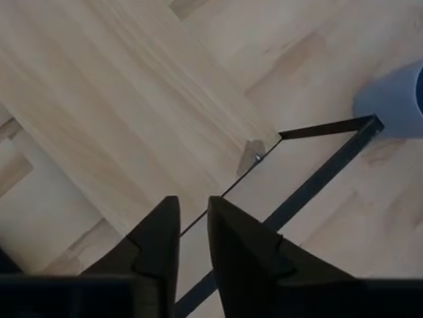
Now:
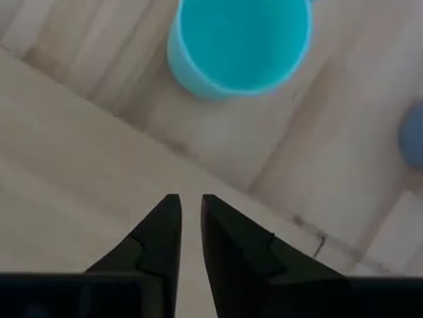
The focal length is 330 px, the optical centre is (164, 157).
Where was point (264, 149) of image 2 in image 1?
[254, 76]
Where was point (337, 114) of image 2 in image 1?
[312, 70]
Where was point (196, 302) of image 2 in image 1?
[176, 151]
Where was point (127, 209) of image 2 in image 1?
[149, 63]
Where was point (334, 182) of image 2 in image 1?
[299, 119]
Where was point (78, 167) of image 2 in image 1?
[125, 22]
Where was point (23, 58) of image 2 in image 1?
out of view
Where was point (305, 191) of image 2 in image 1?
[277, 118]
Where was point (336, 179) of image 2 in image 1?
[301, 117]
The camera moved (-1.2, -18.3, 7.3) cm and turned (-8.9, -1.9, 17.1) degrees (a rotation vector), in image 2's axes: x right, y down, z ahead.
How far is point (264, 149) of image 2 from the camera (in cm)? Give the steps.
In image 1: (254, 76)
Lens distortion: small
Corrected for the turn = (254, 76) rotated by (8.9, 1.9, -17.1) degrees = (234, -8)
Disparity in y = -8 - 149 = -157 px
Pixels from centre = -8 - 157 = -165 px
Depth = (focal length * move down - pixels from centre * move ahead) / disparity = (330 * (-18.3) - (-165) * 7.3) / (-157) = (-6039 - (-1204.5)) / (-157) = -4834.5 / (-157) = 30.8 cm
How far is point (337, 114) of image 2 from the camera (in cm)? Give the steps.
In image 1: (312, 70)
Lens distortion: small
Corrected for the turn = (312, 70) rotated by (8.9, 1.9, -17.1) degrees = (293, -35)
Disparity in y = -35 - 114 = -149 px
Pixels from centre = -35 - 157 = -192 px
Depth = (focal length * move down - pixels from centre * move ahead) / disparity = (330 * (-18.3) - (-192) * 7.3) / (-149) = (-6039 - (-1401.6)) / (-149) = -4637.4 / (-149) = 31.1 cm
